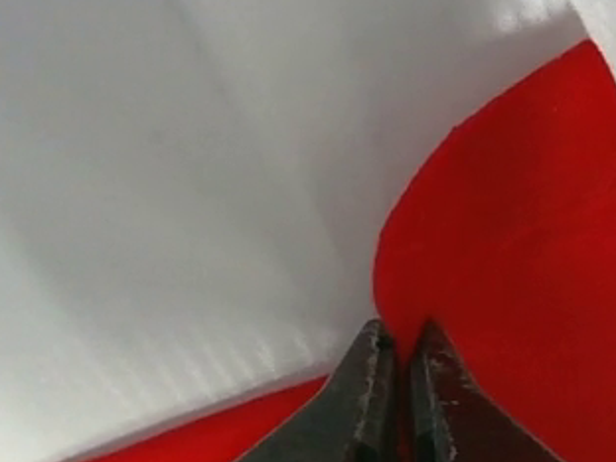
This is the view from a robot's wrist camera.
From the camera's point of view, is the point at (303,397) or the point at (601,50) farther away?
The point at (303,397).

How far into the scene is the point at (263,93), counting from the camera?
Approximately 13.9 centimeters.

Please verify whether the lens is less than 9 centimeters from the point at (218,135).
No.

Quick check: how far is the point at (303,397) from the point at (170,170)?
Approximately 5.1 centimeters.

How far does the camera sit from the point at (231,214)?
Approximately 15.0 centimeters.

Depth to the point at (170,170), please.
Approximately 14.6 centimeters.

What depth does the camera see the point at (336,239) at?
Approximately 15.1 centimeters.

